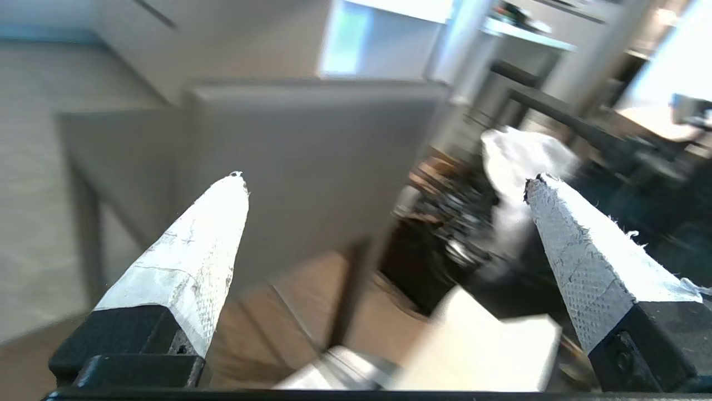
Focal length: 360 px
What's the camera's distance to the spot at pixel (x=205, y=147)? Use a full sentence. Relative to the camera, the spot at pixel (x=205, y=147) sits at a depth of 0.277 metres.
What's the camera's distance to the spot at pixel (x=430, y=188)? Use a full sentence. Relative to the camera, the spot at pixel (x=430, y=188) sits at a depth of 1.326 metres.
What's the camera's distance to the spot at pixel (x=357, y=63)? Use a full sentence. Relative to the camera, the spot at pixel (x=357, y=63) sits at a depth of 1.552 metres.
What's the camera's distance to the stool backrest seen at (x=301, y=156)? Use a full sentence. Relative to the camera, the stool backrest seen at (x=301, y=156) sits at a depth of 0.358 metres.
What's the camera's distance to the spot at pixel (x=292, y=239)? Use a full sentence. Relative to the camera, the spot at pixel (x=292, y=239) sits at a depth of 0.437 metres.
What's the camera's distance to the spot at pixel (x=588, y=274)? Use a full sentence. Relative to the camera, the spot at pixel (x=588, y=274) sits at a depth of 0.090 metres.
